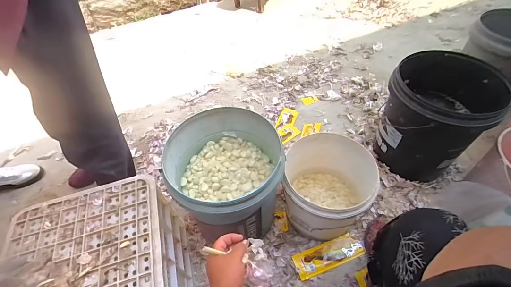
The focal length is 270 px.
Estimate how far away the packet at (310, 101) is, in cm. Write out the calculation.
Edge pixels: (302, 102), (318, 98)
Physical size ~ 8.2 cm
Apparent size = sqrt((318 - 302)**2 + (102 - 98)**2) = 16 px
Depth = focal length * physical size / apparent size = 270 * 8.2 / 16 = 138.4 cm
